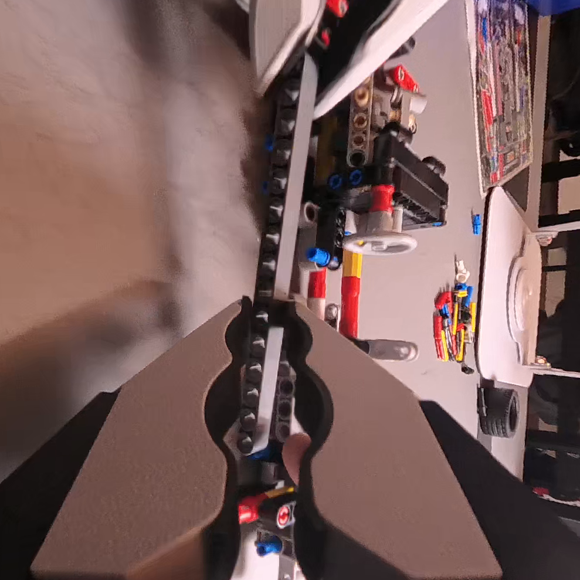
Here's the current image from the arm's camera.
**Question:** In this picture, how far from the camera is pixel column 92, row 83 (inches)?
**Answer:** 5.2

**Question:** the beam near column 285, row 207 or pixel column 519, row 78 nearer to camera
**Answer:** beam near column 285, row 207

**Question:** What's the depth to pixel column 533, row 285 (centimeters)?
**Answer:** 54.2

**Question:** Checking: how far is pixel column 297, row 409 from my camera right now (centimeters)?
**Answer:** 10.8

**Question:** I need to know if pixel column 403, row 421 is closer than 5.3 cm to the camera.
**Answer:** No.

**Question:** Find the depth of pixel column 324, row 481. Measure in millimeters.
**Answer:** 74

